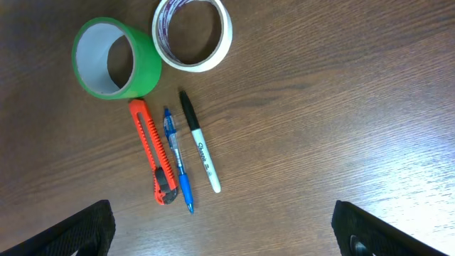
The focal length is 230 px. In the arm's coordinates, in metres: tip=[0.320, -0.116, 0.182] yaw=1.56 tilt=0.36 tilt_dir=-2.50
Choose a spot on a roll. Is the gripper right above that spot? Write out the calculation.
Roll: pixel (103, 29)
Going straight down, the gripper lands at: (261, 133)
Gap right in the image ≈ -0.184 m
Gap up in the image ≈ 0.122 m
Image right, in the arm's axes = (cos(yaw), sin(yaw)) = (cos(1.56), sin(1.56)) = (0.011, 1.000)
Image up, in the arm's axes = (-sin(yaw), cos(yaw)) = (-1.000, 0.011)
Move = gap right × image right + gap up × image up = -0.184 × (0.011, 1.000) + 0.122 × (-1.000, 0.011) = (-0.124, -0.183) m
New position = tip + move = (0.320, -0.116) + (-0.124, -0.183) = (0.196, -0.299) m
Length of the move = √((-0.124)² + (-0.183)²) = 0.221 m
Lined up (within 0.02 m)? 0.221 ≥ 0.02, so no
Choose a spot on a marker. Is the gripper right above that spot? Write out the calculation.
Marker: pixel (192, 119)
Going straight down, the gripper lands at: (261, 133)
Gap right in the image ≈ -0.086 m
Gap up in the image ≈ 0.015 m
Image right, in the arm's axes = (cos(yaw), sin(yaw)) = (cos(1.56), sin(1.56)) = (0.011, 1.000)
Image up, in the arm's axes = (-sin(yaw), cos(yaw)) = (-1.000, 0.011)
Move = gap right × image right + gap up × image up = -0.086 × (0.011, 1.000) + 0.015 × (-1.000, 0.011) = (-0.016, -0.086) m
New position = tip + move = (0.320, -0.116) + (-0.016, -0.086) = (0.304, -0.202) m
Length of the move = √((-0.016)² + (-0.086)²) = 0.087 m
Lined up (within 0.02 m)? 0.087 ≥ 0.02, so no
